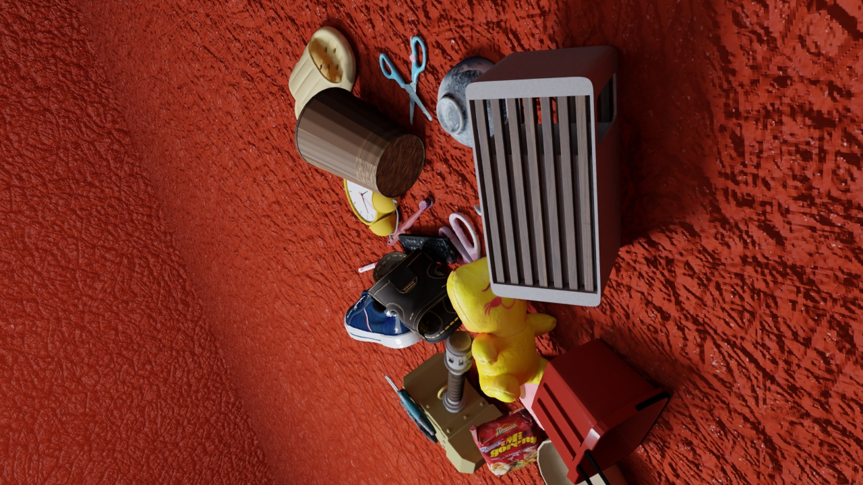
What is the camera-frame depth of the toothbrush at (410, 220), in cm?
103.3
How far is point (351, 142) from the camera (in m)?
0.88
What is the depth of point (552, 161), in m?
0.57
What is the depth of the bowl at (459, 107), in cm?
76.2
